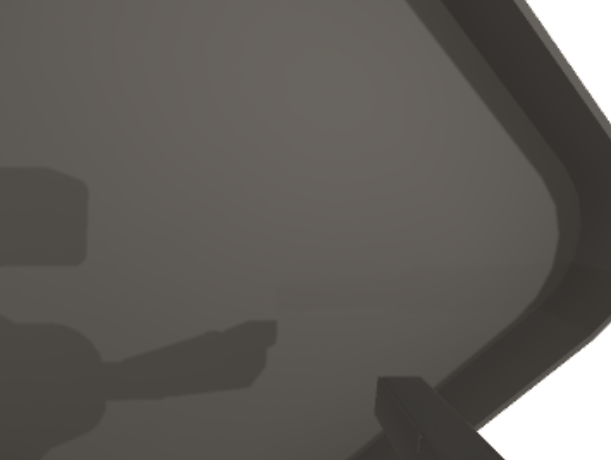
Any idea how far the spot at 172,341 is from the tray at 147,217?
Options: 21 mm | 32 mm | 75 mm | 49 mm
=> 49 mm
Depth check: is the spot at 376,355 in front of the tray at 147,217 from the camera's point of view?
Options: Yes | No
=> No
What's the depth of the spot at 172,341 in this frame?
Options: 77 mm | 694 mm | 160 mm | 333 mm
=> 160 mm
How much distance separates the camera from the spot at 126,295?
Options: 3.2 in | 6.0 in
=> 6.0 in
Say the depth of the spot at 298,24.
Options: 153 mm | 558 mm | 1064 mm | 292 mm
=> 153 mm
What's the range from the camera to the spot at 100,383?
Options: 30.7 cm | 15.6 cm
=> 15.6 cm
